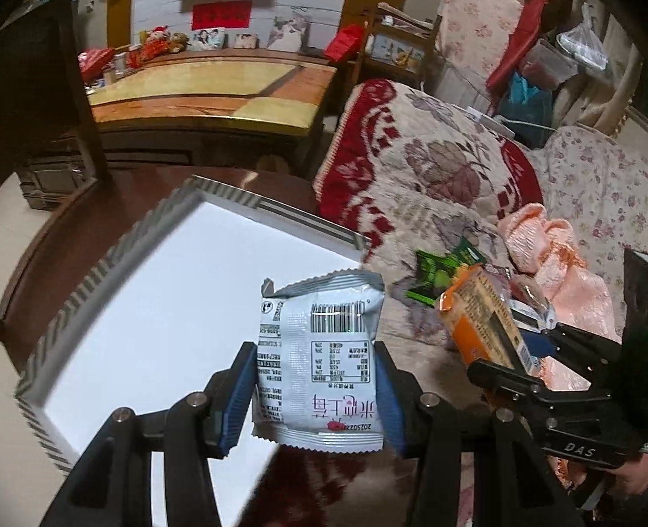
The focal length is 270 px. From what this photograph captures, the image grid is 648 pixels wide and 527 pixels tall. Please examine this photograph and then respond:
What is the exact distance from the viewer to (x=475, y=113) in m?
0.645

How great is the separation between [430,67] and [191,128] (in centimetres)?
131.9

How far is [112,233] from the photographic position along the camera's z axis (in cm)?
26.1

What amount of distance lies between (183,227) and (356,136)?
0.355 metres

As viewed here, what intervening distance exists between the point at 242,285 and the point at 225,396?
17.9cm

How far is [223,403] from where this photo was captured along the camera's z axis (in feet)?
0.234

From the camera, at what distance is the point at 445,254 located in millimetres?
352

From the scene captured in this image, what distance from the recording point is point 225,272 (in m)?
0.252

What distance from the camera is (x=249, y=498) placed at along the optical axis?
133 mm

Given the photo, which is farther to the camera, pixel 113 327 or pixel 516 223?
pixel 516 223

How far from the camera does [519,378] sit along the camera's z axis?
0.380 feet

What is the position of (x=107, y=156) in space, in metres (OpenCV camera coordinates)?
(-0.638, -0.334, 0.549)

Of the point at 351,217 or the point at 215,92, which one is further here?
the point at 215,92

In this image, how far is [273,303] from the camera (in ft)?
0.371

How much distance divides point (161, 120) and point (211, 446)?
0.641 metres

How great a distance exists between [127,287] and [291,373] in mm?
220

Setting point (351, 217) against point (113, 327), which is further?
point (351, 217)

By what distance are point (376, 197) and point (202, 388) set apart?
343mm

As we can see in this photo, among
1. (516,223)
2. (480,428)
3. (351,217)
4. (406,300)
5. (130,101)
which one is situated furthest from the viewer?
(130,101)

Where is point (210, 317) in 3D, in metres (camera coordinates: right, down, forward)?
(-0.101, 0.048, 0.219)

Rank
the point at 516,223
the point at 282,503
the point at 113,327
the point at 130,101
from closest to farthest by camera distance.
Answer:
the point at 282,503 → the point at 113,327 → the point at 516,223 → the point at 130,101

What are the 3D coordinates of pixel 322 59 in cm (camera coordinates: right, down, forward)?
(0.9, -128.4, 130.8)

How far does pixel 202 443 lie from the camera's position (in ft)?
0.185
